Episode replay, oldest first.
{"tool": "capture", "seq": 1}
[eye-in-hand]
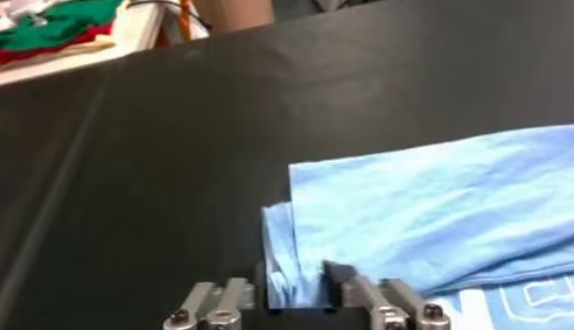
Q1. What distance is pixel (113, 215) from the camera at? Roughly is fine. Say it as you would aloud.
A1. three hundred thirty-seven millimetres

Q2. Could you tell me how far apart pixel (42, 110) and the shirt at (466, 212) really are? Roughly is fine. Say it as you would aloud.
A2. five hundred twenty-seven millimetres

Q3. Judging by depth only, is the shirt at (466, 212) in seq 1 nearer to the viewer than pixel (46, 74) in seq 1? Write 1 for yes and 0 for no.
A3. 1

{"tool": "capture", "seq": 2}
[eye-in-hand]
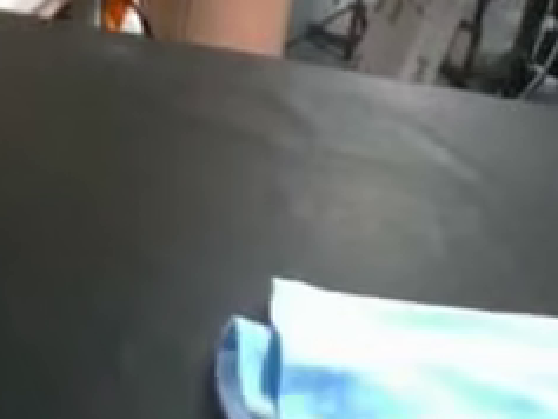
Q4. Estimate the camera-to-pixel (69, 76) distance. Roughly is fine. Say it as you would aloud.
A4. four hundred ninety-four millimetres

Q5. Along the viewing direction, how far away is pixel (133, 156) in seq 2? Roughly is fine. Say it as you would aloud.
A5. four hundred eight millimetres

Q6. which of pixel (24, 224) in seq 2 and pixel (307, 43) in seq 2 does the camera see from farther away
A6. pixel (307, 43) in seq 2

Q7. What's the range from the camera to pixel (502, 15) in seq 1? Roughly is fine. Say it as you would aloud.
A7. four hundred ninety-seven millimetres

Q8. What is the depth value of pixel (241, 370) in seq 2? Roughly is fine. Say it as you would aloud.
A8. two hundred sixty-four millimetres

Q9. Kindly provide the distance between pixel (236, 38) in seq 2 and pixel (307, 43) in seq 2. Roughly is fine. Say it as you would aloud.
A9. one thousand nine hundred fifty-seven millimetres

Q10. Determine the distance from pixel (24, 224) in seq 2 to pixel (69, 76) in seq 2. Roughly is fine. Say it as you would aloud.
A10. one hundred eighty-six millimetres

